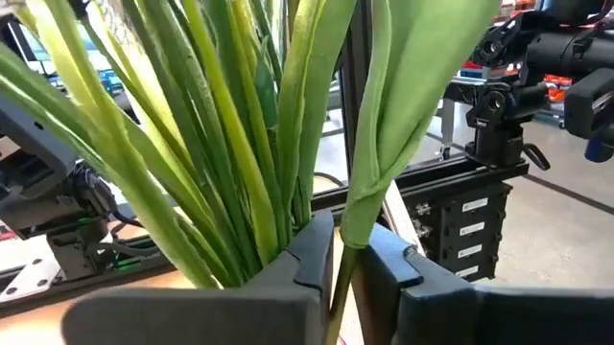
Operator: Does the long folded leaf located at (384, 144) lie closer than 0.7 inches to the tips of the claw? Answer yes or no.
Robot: no
